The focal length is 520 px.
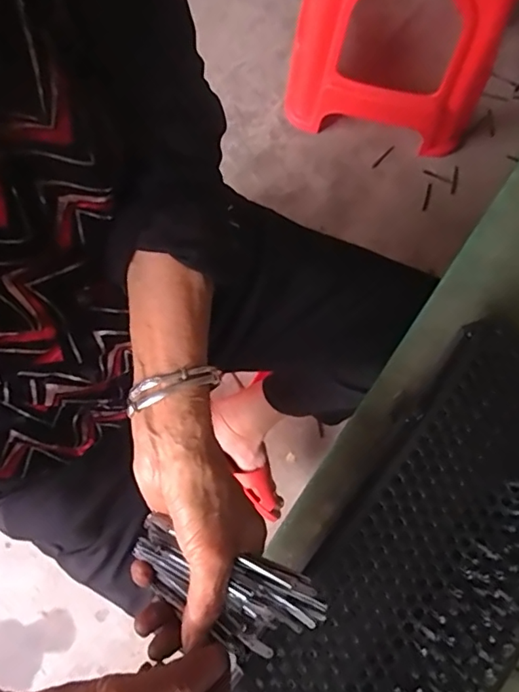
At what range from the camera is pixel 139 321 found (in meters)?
0.334

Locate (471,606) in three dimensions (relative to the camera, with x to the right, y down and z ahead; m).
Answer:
(0.143, 0.176, 0.351)

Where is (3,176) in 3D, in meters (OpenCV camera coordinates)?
(-0.123, -0.081, 0.249)

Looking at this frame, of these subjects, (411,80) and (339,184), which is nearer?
(339,184)

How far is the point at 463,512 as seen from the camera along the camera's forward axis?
0.371 metres

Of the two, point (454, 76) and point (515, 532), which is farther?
point (454, 76)

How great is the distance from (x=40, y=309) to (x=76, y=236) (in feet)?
0.166

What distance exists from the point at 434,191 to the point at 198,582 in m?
1.088

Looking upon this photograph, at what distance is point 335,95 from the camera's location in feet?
3.499

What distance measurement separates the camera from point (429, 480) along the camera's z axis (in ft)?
1.235

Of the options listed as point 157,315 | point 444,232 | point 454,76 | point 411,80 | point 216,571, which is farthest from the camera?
point 411,80

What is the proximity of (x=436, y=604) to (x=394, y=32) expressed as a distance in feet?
4.358

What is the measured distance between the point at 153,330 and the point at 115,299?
75mm

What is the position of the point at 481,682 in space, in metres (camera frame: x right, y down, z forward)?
(0.145, 0.220, 0.340)

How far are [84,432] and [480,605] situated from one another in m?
0.321

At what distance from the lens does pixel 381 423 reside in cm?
45.4

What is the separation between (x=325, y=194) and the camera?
1136 mm

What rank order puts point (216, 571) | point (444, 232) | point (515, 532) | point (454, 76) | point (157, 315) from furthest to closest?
point (444, 232)
point (454, 76)
point (515, 532)
point (157, 315)
point (216, 571)

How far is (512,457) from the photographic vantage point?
14.93 inches

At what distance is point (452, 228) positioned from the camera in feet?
3.775

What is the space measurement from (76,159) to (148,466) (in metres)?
0.178

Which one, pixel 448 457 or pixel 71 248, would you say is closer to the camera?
pixel 71 248

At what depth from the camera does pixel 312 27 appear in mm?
1028
